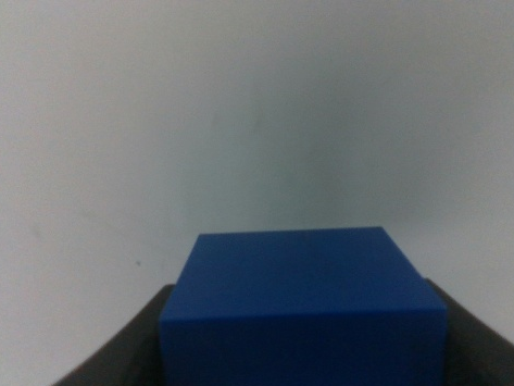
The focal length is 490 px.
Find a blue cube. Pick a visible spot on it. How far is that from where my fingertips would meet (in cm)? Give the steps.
Where the fingertips would meet: pixel (296, 324), depth ≈ 11.9 cm
Blue cube: pixel (303, 310), depth ≈ 9.3 cm
Forward = object depth − fingertip depth = 9.3 − 11.9 = -2.6 cm
Right of the fingertips ≈ 0.0 cm
Down from the fingertips ≈ -1.0 cm
Straight-line distance = √(forward² + right² + down²) = √((-2.6)² + 0.0² + (-1.0)²) = 2.8 cm
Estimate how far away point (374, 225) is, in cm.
17.0
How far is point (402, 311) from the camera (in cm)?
9.3
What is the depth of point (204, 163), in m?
0.162
